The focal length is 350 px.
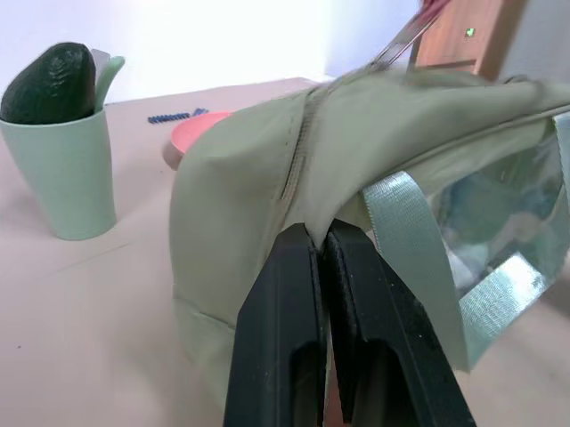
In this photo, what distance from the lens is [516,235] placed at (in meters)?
0.183

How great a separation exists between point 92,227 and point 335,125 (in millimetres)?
261

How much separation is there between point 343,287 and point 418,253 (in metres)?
0.047

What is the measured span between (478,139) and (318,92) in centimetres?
6.0

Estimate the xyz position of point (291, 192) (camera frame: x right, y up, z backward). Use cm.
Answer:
(0.2, 0.7, -11.3)

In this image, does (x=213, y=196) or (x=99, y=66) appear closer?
(x=213, y=196)

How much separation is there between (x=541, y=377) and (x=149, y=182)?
15.26 inches

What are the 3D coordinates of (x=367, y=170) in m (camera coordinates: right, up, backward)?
(0.023, 0.013, -0.100)

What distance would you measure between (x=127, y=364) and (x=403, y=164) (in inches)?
7.61

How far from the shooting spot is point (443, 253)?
0.357 feet

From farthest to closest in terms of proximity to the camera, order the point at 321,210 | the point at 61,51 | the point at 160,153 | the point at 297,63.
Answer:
the point at 297,63 → the point at 160,153 → the point at 61,51 → the point at 321,210

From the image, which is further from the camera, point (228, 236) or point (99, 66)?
point (99, 66)

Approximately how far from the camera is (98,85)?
0.256 m

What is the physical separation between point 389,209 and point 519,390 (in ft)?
0.651

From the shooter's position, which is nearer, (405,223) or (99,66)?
(405,223)

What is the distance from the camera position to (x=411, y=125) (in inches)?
4.25

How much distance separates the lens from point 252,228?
12.4cm

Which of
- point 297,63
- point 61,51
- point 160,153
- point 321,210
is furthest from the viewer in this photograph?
point 297,63

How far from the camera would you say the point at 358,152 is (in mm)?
104

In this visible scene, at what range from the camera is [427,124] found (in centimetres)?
11.1

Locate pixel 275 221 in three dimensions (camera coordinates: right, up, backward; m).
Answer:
(-0.003, -0.002, -0.118)

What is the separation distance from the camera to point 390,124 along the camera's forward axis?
0.355 feet

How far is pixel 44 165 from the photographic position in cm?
25.0
